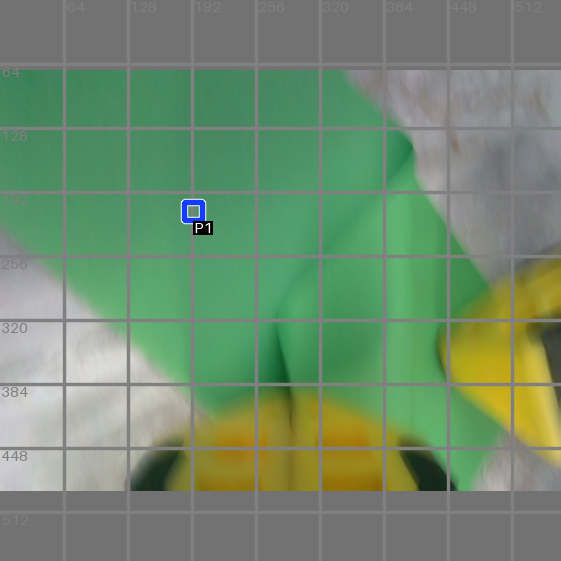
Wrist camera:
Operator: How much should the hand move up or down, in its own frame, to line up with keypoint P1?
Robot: up by 2 inches
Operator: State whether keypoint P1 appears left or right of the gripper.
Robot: left
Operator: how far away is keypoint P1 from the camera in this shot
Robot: around 3 inches
